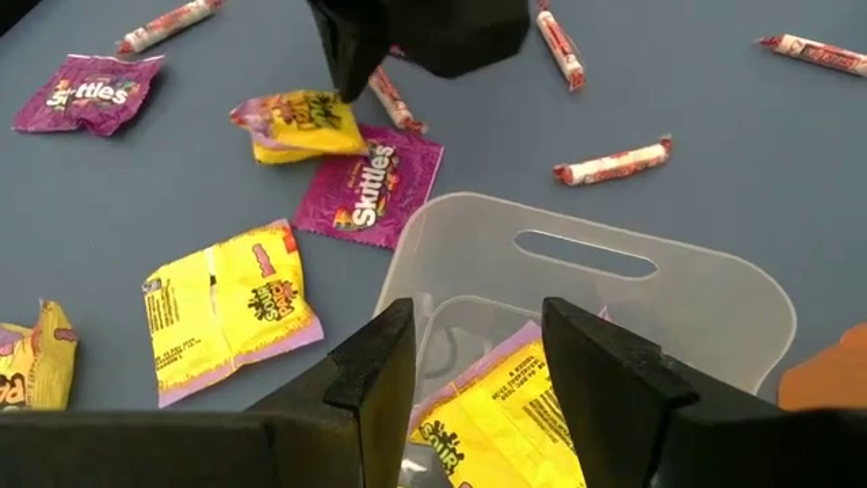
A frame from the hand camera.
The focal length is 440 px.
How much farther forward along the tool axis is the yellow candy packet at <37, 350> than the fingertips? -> 0.074 m
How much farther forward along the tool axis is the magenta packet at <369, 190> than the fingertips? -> 0.160 m
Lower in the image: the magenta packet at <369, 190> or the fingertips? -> the fingertips
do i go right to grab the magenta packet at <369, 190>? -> no
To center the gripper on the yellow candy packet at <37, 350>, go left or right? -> left
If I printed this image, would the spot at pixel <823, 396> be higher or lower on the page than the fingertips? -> lower
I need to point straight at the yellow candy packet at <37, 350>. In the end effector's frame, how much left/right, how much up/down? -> left 0.193 m; down 0.057 m
